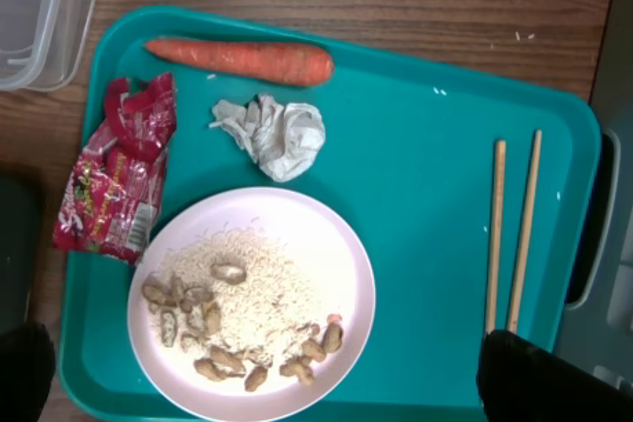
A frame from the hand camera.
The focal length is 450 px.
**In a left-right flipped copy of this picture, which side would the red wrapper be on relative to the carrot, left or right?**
right

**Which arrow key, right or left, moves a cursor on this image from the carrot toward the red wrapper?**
left

